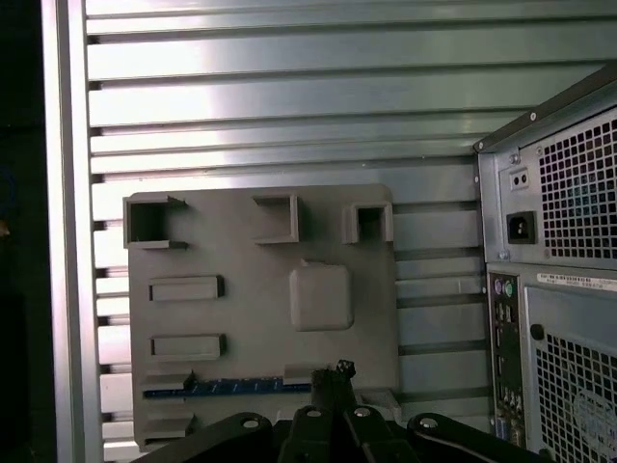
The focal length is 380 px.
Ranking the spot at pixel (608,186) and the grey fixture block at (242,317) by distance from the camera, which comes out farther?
The grey fixture block at (242,317)

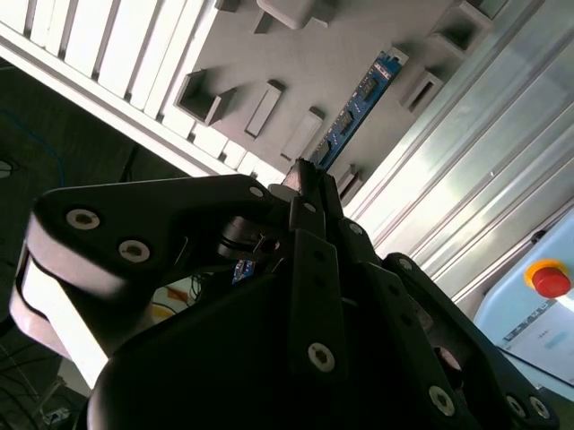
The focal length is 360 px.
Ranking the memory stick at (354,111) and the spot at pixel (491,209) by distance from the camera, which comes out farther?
The spot at pixel (491,209)

